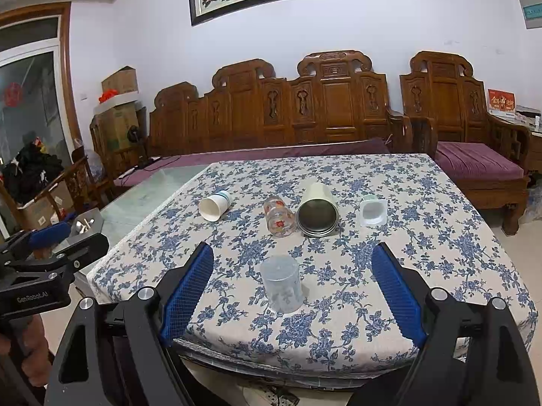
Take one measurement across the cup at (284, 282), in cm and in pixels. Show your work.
Actual size: about 5.1 cm
Endpoints: (264, 288), (300, 279)
Apparent size = sqrt((300 - 264)^2 + (288 - 279)^2) = 37 px
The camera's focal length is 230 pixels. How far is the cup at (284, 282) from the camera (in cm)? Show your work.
Depth = focal length * actual size / apparent size = 230 * 5.1 / 37 = 31.7 cm
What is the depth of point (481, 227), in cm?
40.5
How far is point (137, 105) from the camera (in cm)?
194.4
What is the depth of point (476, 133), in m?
1.242
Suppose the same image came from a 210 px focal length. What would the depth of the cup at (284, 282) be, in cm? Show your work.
Depth = focal length * actual size / apparent size = 210 * 5.1 / 37 = 28.9 cm
